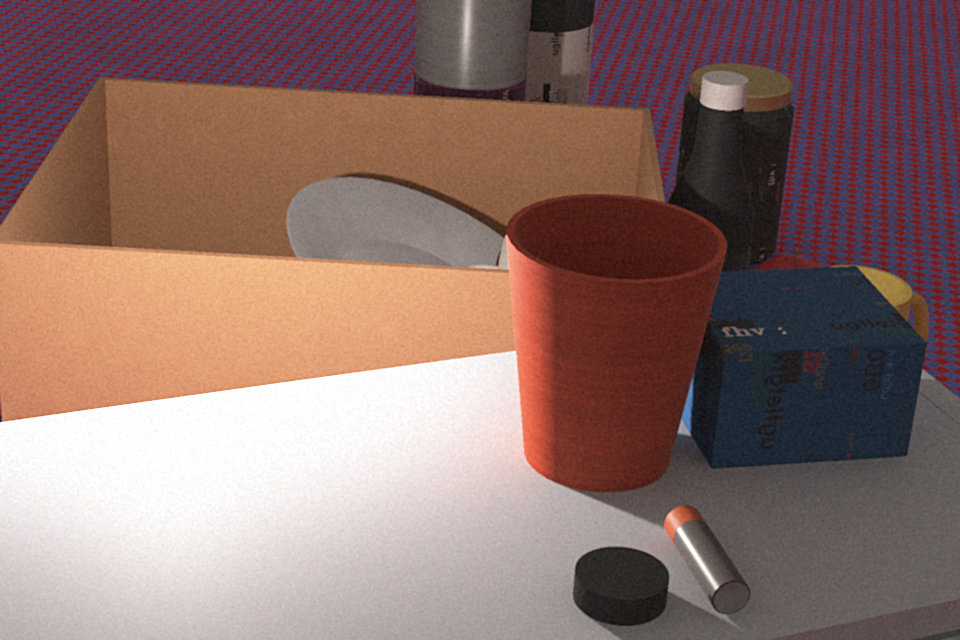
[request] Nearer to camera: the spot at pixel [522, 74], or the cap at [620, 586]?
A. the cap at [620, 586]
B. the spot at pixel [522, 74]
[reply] A.
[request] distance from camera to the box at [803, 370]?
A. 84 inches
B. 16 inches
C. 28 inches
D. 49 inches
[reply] C.
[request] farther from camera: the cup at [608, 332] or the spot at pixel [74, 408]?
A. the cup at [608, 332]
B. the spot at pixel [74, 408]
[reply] B.
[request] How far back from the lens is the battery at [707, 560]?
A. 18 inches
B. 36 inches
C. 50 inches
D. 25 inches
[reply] D.
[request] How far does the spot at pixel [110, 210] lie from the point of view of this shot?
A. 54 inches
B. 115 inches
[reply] A.
